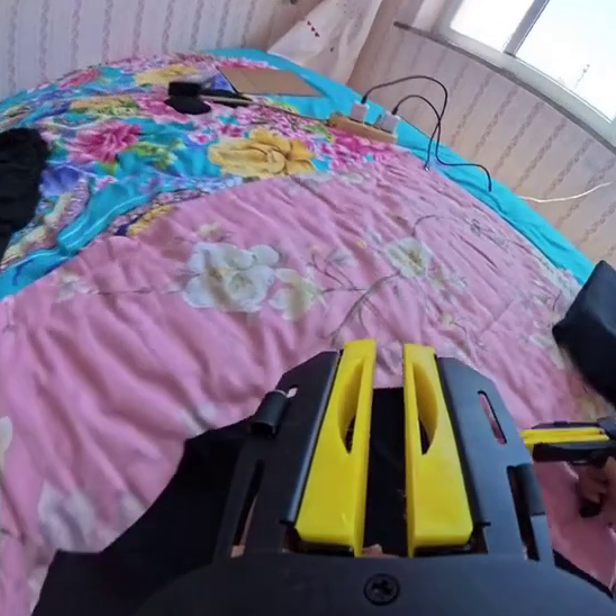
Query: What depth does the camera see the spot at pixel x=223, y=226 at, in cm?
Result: around 33.0 cm
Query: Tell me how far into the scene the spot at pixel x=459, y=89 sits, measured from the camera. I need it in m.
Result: around 1.048 m
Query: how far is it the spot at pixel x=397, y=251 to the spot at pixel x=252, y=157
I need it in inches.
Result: around 10.6 in
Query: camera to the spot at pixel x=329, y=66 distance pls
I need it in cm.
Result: around 122.7 cm
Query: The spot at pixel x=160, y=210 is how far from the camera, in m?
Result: around 0.326 m
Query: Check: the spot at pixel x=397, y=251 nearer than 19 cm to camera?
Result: no
